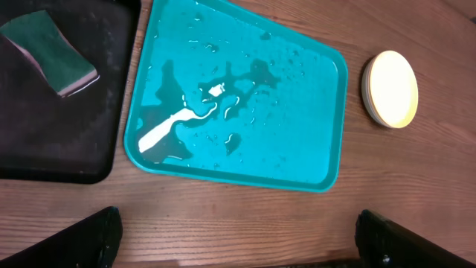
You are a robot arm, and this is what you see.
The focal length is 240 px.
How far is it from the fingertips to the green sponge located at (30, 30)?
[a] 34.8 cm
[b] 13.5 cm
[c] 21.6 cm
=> a
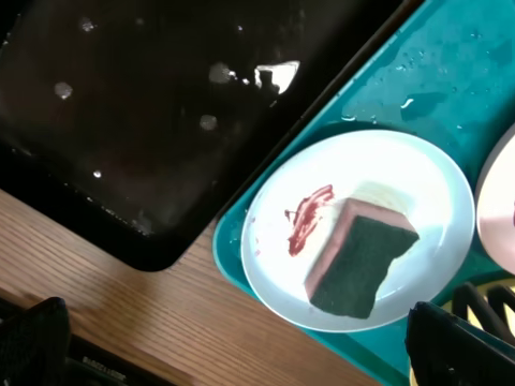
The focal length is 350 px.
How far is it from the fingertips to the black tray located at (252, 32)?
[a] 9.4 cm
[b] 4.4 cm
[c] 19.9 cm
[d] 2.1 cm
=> c
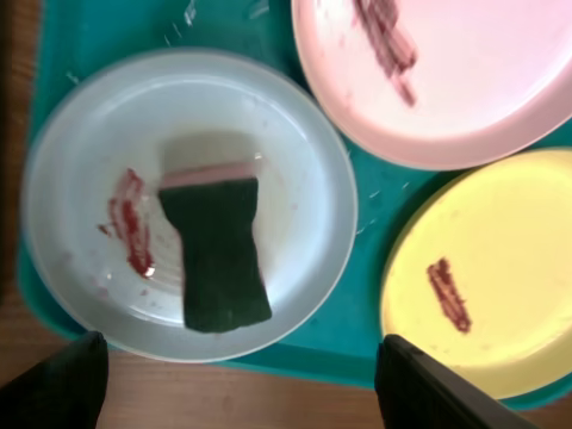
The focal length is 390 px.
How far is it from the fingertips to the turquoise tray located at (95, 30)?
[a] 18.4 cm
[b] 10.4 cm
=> a
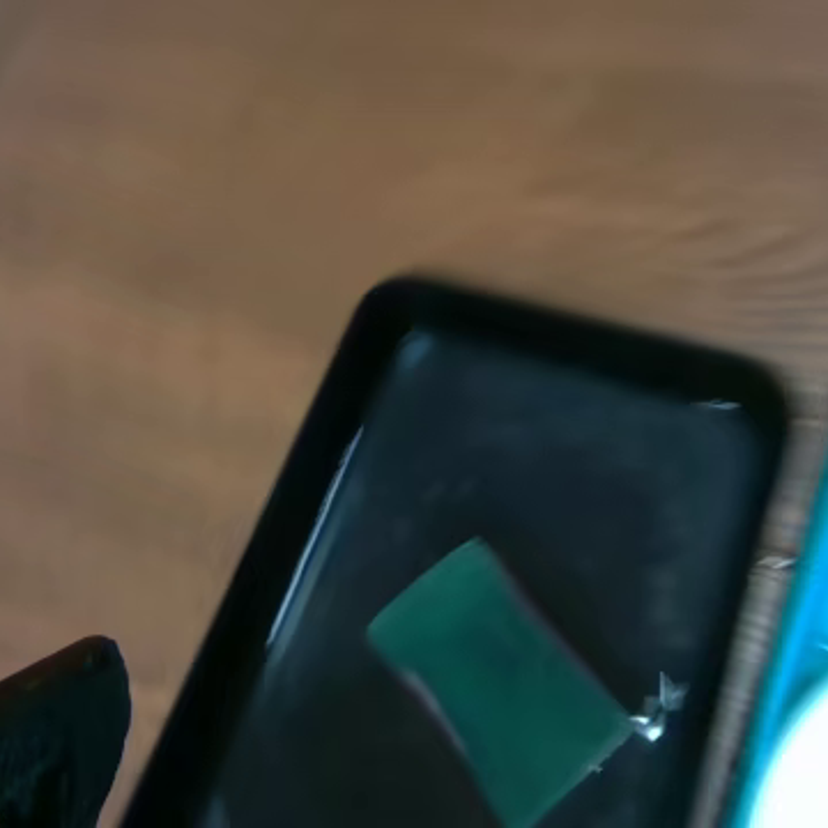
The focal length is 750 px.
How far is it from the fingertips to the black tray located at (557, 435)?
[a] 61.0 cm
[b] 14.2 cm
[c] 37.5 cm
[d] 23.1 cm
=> d
